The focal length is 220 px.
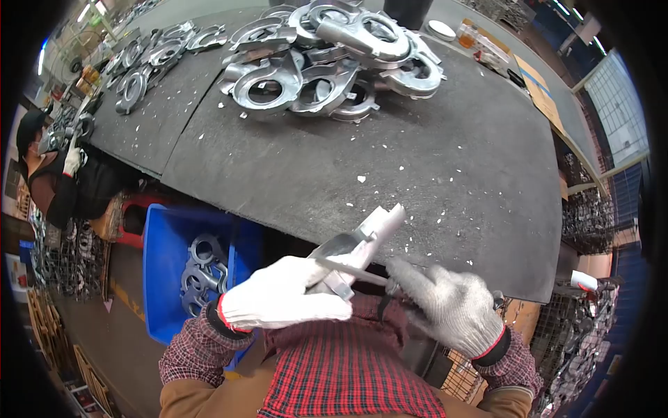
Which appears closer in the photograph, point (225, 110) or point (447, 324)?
point (447, 324)

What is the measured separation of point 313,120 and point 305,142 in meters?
0.061

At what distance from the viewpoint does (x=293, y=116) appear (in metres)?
0.453

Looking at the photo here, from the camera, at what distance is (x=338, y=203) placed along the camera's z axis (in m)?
0.413

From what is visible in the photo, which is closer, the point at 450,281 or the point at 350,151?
the point at 450,281

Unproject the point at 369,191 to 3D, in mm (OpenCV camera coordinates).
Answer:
(80, -35, 419)

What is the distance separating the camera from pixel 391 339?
44.2cm

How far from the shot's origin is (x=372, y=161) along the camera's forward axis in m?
0.431

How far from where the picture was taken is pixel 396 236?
40.1 cm

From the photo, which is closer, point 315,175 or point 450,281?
point 450,281

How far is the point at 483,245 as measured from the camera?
0.400 meters

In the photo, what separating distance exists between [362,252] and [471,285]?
0.462ft

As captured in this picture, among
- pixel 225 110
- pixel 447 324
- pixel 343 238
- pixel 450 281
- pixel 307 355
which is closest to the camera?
pixel 447 324

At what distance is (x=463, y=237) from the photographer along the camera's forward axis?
40.3cm

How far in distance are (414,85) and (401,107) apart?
0.327 feet

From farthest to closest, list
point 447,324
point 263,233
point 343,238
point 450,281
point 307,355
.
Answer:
point 263,233 > point 343,238 > point 307,355 > point 450,281 > point 447,324

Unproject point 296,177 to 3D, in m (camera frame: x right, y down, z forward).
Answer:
(-0.064, -0.063, 0.422)

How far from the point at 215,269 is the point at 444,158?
91.6 centimetres

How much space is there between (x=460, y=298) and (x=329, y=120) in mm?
421

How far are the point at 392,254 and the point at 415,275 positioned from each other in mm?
190

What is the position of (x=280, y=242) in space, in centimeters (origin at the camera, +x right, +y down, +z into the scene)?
(-16.6, 11.6, 72.2)

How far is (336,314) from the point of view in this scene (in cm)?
20.4

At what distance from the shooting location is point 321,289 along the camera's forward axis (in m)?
0.221
